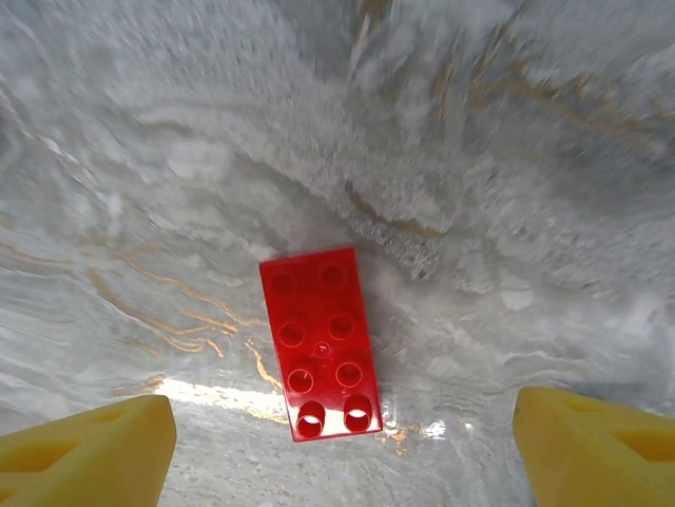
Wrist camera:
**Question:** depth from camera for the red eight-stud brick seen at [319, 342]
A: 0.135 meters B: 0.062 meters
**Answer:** A

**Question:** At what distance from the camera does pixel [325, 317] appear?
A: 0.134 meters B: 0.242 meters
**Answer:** A

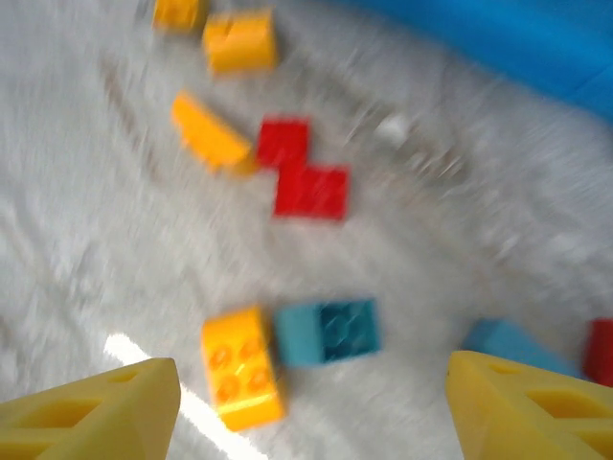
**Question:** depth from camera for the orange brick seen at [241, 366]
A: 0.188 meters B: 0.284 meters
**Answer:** A

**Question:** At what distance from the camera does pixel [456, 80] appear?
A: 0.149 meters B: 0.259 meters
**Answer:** B

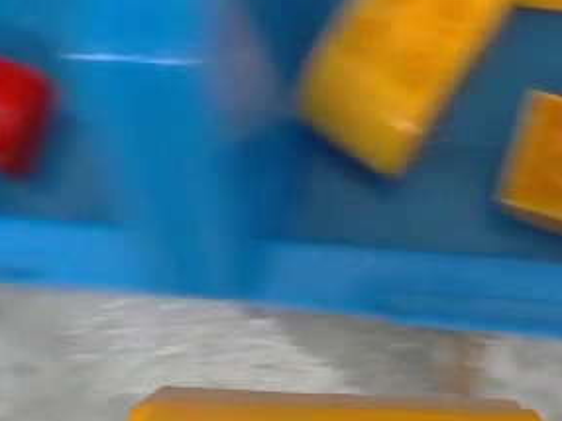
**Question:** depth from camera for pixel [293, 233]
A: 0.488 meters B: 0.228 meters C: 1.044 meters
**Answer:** B

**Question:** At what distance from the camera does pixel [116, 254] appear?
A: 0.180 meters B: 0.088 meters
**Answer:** A

